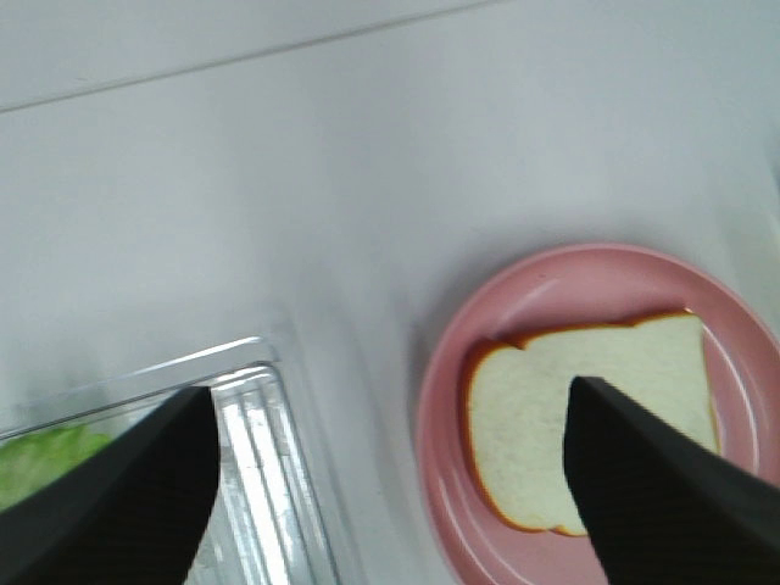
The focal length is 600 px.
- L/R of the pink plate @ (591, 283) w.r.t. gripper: right
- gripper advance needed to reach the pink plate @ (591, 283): 0.207m
